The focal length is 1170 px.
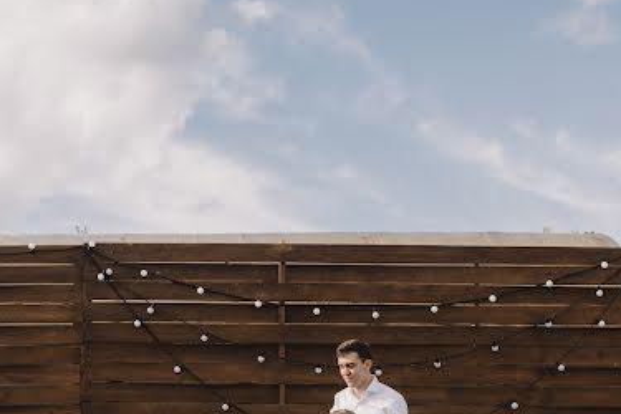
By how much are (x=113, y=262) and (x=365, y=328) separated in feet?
6.62

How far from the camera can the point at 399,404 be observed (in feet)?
20.5

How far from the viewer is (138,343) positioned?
349 inches

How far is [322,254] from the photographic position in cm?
915

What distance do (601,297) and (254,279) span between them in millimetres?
2752

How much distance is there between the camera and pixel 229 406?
29.0 feet

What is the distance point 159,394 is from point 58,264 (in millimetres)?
1280

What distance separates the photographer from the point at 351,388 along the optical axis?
6.38 meters

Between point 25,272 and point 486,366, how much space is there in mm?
3647

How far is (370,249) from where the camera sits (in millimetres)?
9187

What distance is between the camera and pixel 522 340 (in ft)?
30.5

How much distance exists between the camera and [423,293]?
921cm

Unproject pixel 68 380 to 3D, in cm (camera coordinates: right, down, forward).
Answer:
(-183, 131, 870)

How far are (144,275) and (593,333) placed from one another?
3.55m

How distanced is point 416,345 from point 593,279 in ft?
5.00

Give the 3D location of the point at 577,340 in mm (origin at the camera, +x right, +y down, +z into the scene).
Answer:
(2082, 1056, 9350)

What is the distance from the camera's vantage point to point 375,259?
9208mm

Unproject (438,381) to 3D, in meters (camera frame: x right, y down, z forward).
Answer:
(0.98, 1.36, 9.10)
